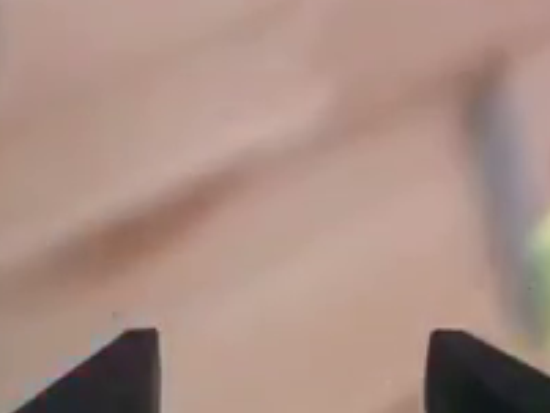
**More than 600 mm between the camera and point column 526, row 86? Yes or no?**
No.

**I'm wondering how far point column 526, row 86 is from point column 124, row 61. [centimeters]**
14.5

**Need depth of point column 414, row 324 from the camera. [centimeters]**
29.8

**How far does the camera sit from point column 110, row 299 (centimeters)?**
25.6

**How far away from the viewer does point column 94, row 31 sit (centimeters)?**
25.3

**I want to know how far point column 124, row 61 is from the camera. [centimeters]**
25.7

